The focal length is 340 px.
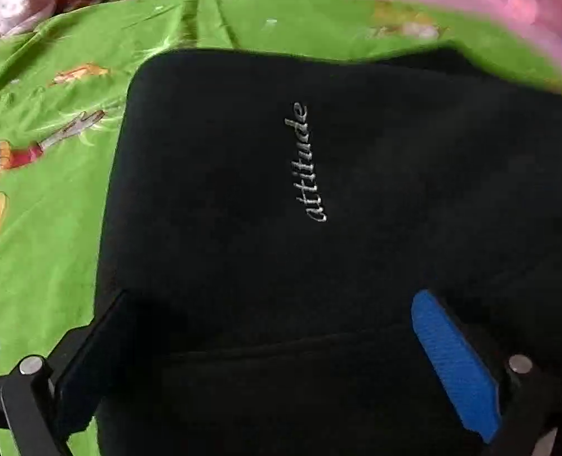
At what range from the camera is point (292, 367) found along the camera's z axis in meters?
0.11

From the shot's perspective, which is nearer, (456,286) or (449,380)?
(449,380)

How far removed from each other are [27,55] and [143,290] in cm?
34.0

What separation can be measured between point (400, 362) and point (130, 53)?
12.54 inches

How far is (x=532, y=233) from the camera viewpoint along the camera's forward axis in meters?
0.14

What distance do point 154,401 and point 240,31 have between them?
333 millimetres

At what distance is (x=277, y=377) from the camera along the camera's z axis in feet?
0.35

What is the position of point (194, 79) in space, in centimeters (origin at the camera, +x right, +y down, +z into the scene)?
(-4.4, -7.5, 15.8)

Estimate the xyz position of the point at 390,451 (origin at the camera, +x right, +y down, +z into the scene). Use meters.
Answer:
(0.038, 0.079, 0.097)

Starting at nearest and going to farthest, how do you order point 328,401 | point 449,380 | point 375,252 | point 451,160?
point 449,380 < point 328,401 < point 375,252 < point 451,160

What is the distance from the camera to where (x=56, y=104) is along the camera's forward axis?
8.37 inches

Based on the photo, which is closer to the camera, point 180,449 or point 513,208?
point 180,449

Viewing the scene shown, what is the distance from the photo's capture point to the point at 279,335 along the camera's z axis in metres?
0.11

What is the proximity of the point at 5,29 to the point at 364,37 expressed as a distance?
0.94 m

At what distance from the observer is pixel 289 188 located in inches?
5.45

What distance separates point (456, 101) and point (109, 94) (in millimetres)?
242

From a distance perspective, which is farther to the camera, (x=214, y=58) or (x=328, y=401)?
(x=214, y=58)

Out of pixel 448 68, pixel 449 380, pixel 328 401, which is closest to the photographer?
pixel 449 380

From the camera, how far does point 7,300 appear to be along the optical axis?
0.12 meters

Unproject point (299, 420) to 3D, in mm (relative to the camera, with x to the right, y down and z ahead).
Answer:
(6, 65, 102)

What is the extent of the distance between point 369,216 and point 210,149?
0.237 feet

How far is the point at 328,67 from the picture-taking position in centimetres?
17.5

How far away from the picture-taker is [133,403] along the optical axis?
9.7 cm
